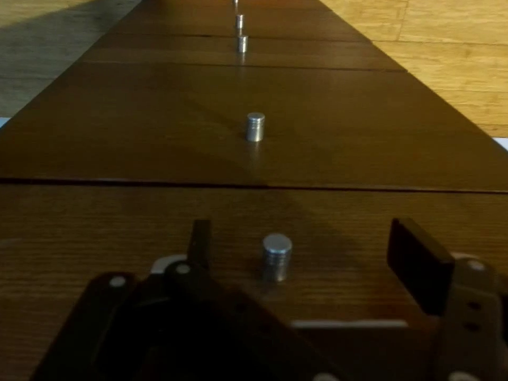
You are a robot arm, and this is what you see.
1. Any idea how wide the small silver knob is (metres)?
Close to 0.011 meters.
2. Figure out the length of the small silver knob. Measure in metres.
It's 0.020 meters long.
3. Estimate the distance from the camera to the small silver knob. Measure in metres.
The depth is 0.155 meters.
